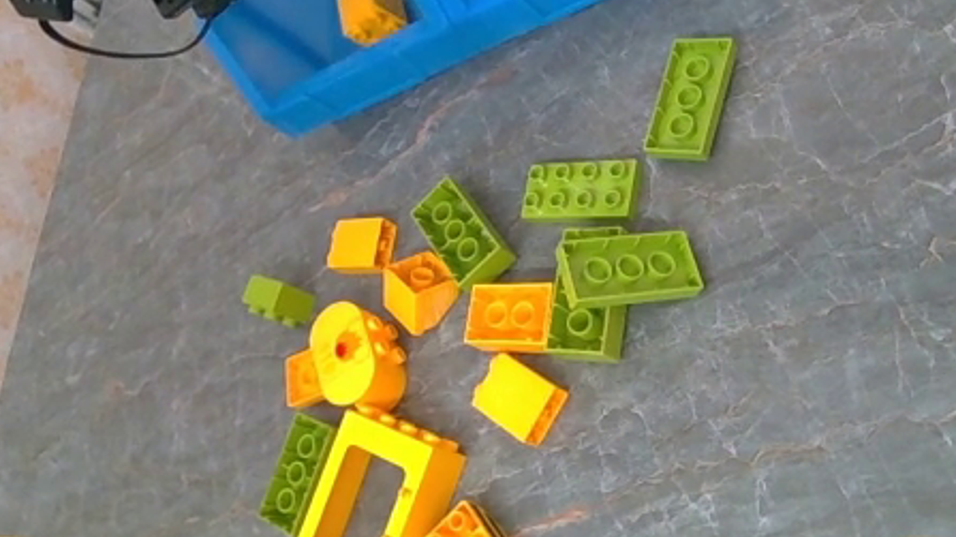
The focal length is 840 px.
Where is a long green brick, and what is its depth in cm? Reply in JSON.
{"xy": [599, 189], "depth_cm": 43.7}
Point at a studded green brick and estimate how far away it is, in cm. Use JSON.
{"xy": [456, 227], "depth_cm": 47.5}
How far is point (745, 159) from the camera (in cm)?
40.7
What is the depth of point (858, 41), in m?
0.39
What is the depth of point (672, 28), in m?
0.46
